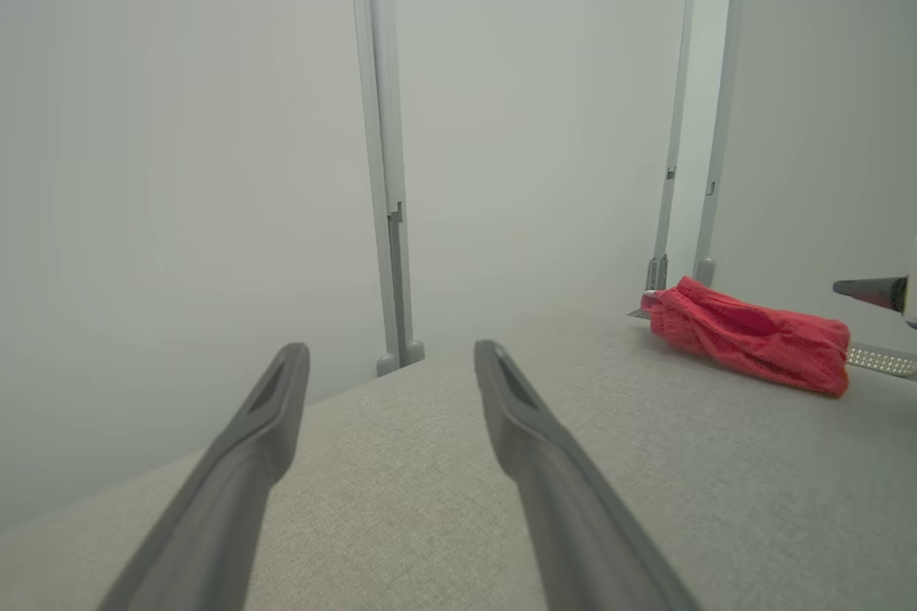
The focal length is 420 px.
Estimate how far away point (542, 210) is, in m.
0.909
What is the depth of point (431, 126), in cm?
69.6
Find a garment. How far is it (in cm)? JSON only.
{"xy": [747, 334], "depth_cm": 33.9}
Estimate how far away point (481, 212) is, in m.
0.809
